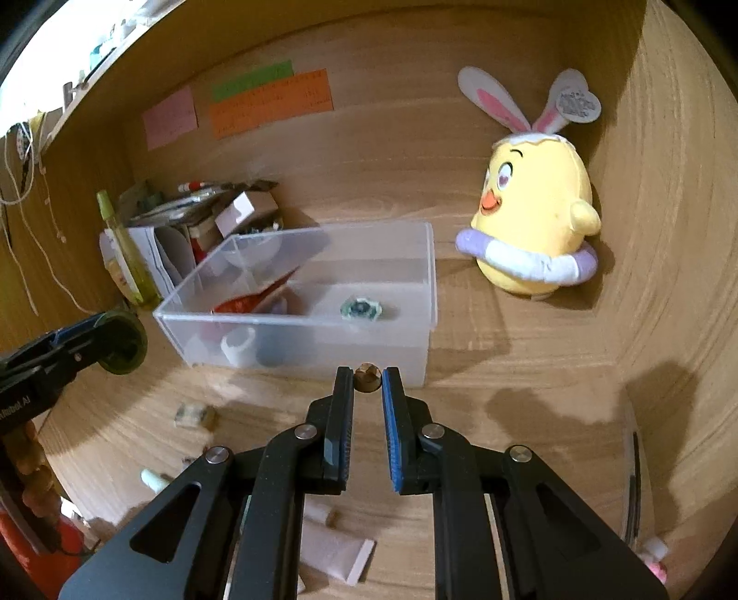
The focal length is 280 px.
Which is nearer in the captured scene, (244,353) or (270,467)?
(270,467)

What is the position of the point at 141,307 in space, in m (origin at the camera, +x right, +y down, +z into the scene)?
(-0.387, 0.002, 0.386)

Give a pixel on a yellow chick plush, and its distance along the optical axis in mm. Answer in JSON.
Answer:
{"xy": [535, 217], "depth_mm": 214}

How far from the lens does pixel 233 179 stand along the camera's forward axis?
41.0 cm

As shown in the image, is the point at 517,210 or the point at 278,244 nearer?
the point at 517,210

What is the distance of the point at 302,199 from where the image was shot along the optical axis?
0.415m

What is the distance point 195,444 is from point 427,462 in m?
0.224

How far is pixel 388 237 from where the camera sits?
313mm

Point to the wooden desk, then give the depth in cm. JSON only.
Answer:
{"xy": [508, 379], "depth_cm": 21.6}

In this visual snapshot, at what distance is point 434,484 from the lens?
65 mm

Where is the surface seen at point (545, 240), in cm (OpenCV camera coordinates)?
(16.4, -5.9, 21.4)

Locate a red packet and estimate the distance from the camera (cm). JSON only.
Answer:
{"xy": [249, 300], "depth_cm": 28.4}

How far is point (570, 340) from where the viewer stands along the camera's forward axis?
0.232 m

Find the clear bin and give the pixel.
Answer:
[295, 342]

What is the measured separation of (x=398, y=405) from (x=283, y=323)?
0.128 metres

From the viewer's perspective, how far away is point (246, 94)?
0.314 meters

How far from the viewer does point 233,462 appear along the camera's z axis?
0.066 metres

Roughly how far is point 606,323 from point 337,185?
0.393 metres

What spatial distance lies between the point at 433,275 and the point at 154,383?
12.70 inches

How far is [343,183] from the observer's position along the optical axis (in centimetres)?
38.8

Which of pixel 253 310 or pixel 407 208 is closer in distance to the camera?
pixel 253 310

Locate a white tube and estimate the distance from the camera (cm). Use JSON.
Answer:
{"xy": [238, 344], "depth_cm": 23.2}
